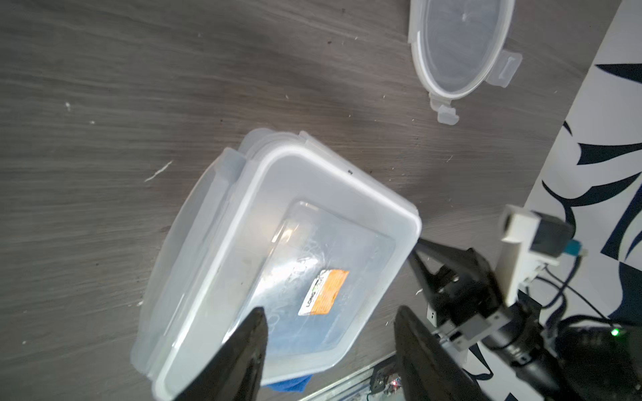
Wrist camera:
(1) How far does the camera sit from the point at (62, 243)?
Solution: Maybe 15.8 cm.
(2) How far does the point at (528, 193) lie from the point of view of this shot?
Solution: Looks like 50.2 cm.
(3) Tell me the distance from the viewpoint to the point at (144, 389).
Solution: About 23.0 cm.
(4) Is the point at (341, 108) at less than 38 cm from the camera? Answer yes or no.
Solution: Yes
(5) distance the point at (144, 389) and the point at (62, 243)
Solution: 17.1 cm
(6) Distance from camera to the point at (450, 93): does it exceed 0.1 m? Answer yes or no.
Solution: Yes
